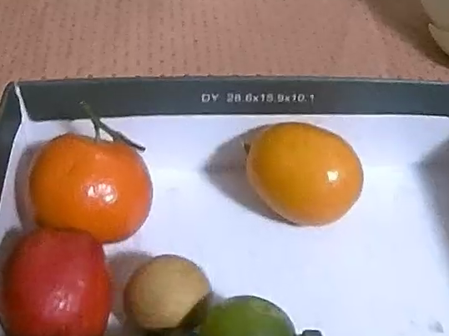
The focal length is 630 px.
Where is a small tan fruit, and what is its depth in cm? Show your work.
Pixel: (166, 292)
Endpoints: (123, 307), (209, 280)
Size in the image = √((209 − 123)² + (307 − 280)²) = 90 px
Actual size ≈ 2.5 cm
Depth = focal length × actual size / size in the image = 630 × 2.5 / 90 = 17.5 cm
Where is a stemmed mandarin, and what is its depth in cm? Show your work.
Pixel: (89, 187)
Endpoints: (28, 172), (151, 202)
Size in the image = √((151 − 28)² + (202 − 172)²) = 127 px
Actual size ≈ 3.7 cm
Depth = focal length × actual size / size in the image = 630 × 3.7 / 127 = 18.4 cm
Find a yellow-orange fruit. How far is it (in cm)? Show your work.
Pixel: (302, 173)
Endpoints: (245, 174), (363, 174)
Size in the image = 363 − 245 = 118 px
Actual size ≈ 3.7 cm
Depth = focal length × actual size / size in the image = 630 × 3.7 / 118 = 19.8 cm
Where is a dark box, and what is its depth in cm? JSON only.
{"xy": [249, 99], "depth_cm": 19.7}
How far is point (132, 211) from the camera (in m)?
0.177
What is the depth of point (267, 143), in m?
0.192
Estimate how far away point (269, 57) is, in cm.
26.3
